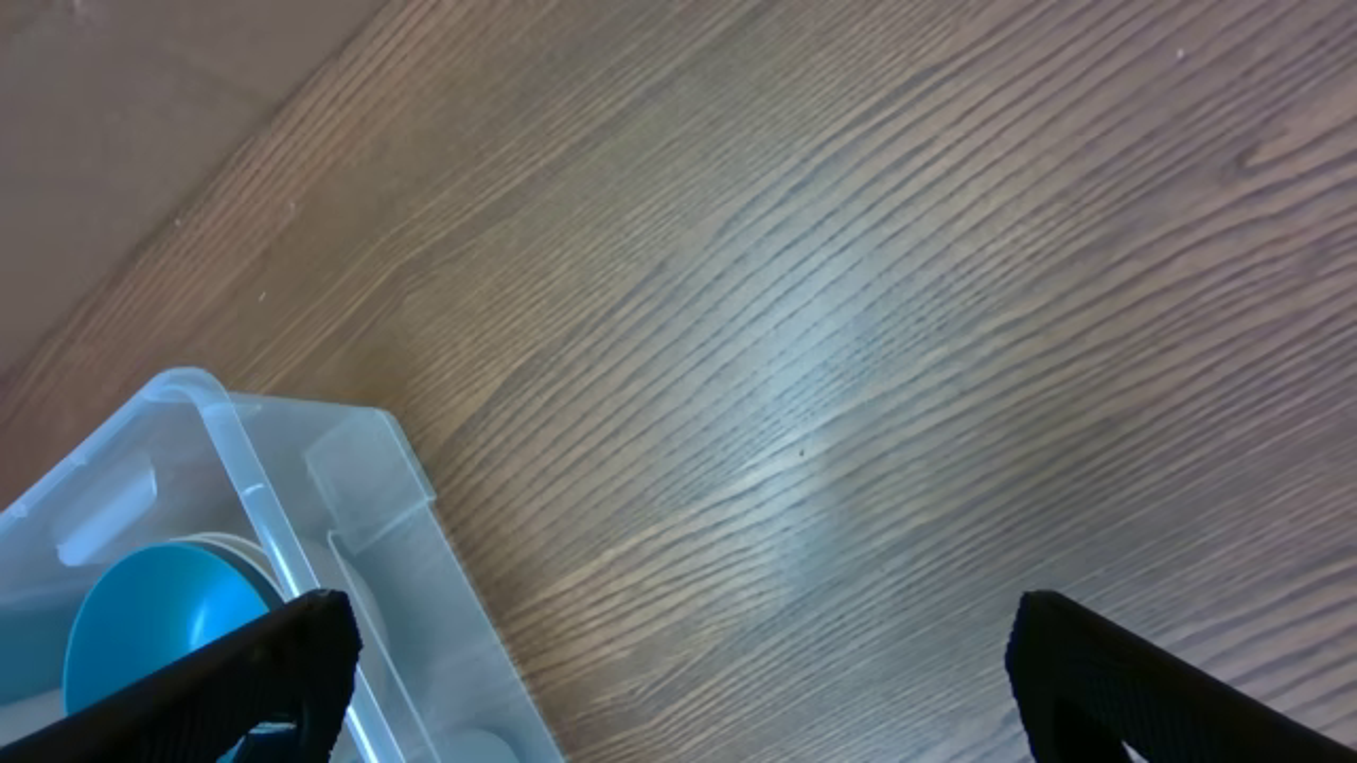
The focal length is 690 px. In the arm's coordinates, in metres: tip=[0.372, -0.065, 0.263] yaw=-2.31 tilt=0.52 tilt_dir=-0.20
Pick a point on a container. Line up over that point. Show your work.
Container: pixel (172, 475)
Going straight down, the gripper lands at: (822, 454)
Error right in the image ≈ -0.341 m
Error up in the image ≈ -0.017 m
Image right, in the arm's axes = (cos(yaw), sin(yaw)) = (cos(-2.31), sin(-2.31)) = (-0.674, -0.739)
Image up, in the arm's axes = (-sin(yaw), cos(yaw)) = (0.739, -0.674)
Move = error right × image right + error up × image up = -0.341 × (-0.674, -0.739) + (-0.017) × (0.739, -0.674) = (0.217, 0.263) m
Target = tip + move = (0.372, -0.065) + (0.217, 0.263) = (0.589, 0.198) m
Distance to move = √(0.217² + 0.263²) = 0.341 m
Lined up before moving (within 0.02 m)? 0.341 ≥ 0.02, so no
